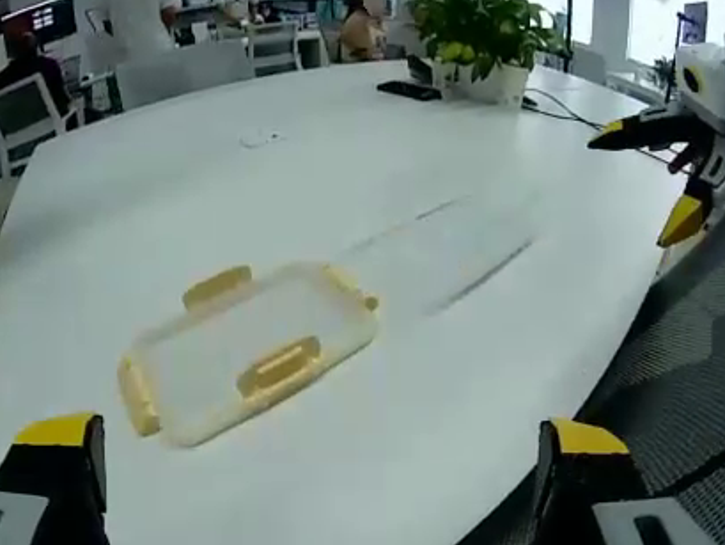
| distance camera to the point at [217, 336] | 27.1 centimetres. |
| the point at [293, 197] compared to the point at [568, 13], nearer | The point at [293, 197]. |
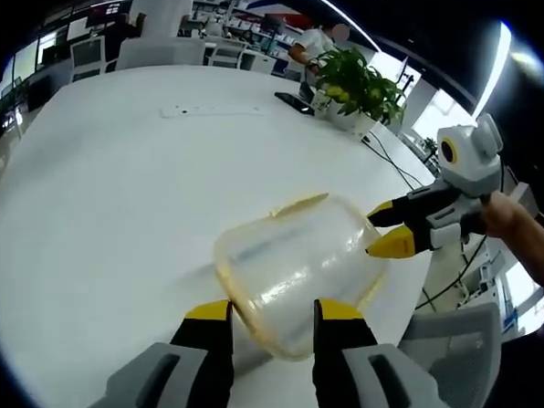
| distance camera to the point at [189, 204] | 22.2 centimetres. |
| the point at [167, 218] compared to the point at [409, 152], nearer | The point at [167, 218]. |
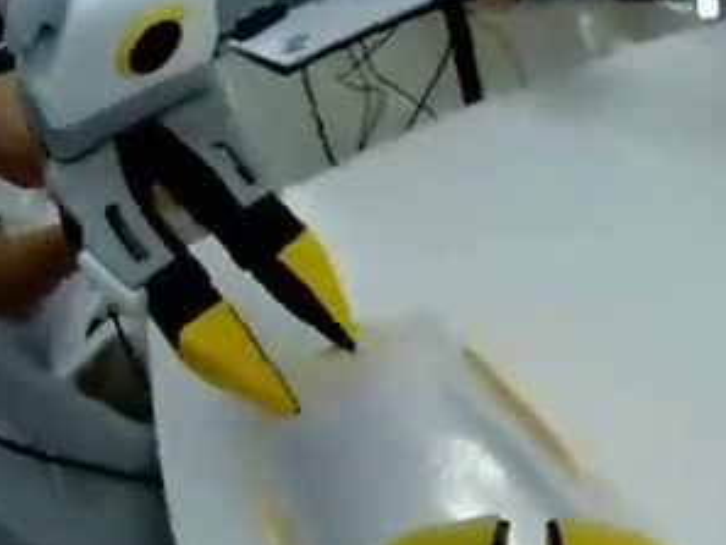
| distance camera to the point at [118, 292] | 16.9 centimetres. |
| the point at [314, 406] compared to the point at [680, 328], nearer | The point at [680, 328]. |
